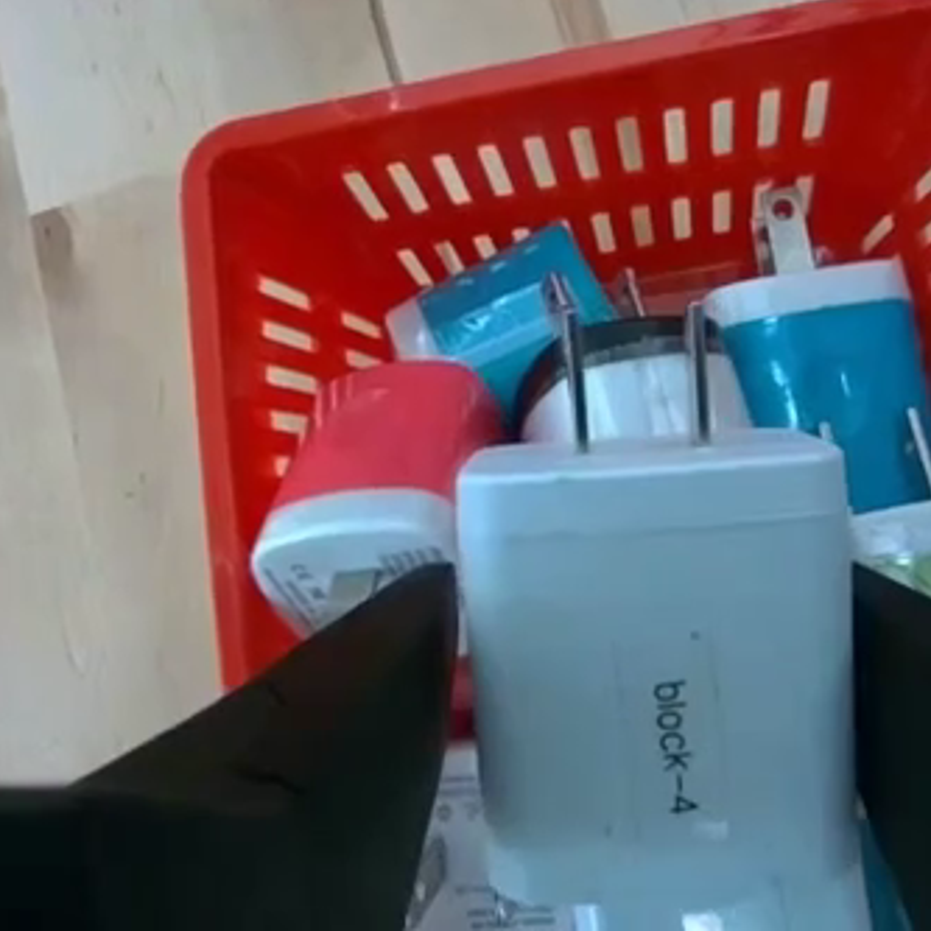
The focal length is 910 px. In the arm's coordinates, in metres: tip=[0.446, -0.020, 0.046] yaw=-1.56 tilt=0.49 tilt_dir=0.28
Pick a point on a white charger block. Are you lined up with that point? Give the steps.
White charger block: pixel (658, 636)
Going straight down, the gripper lands at: (648, 594)
Error right in the image ≈ 0.003 m
Error up in the image ≈ -0.003 m
Image right, in the arm's axes = (cos(yaw), sin(yaw)) = (cos(-1.56), sin(-1.56)) = (0.011, -1.000)
Image up, in the arm's axes = (-sin(yaw), cos(yaw)) = (1.000, 0.011)
Move = error right × image right + error up × image up = 0.003 × (0.011, -1.000) + (-0.003) × (1.000, 0.011) = (-0.003, -0.003) m
Target = tip + move = (0.446, -0.020) + (-0.003, -0.003) = (0.443, -0.023) m
Distance to move = √((-0.003)² + (-0.003)²) = 0.004 m
Lined up (within 0.02 m)? 0.004 < 0.02, so yes
